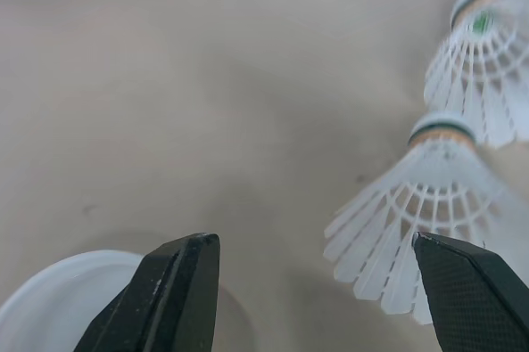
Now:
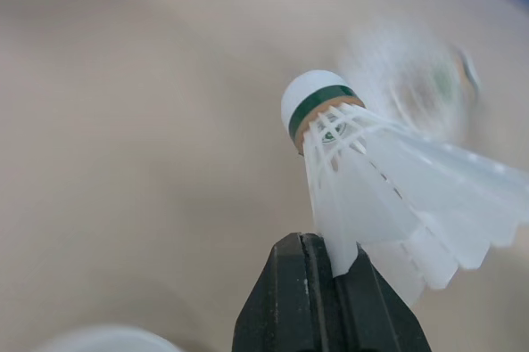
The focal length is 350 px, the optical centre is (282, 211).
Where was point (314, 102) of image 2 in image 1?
moved
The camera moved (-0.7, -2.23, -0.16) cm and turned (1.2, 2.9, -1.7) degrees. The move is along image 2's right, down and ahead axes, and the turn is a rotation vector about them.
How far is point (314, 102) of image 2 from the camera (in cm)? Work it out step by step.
Match in image 1: it moved, so can't triangulate
Depth ≈ 10.6 cm
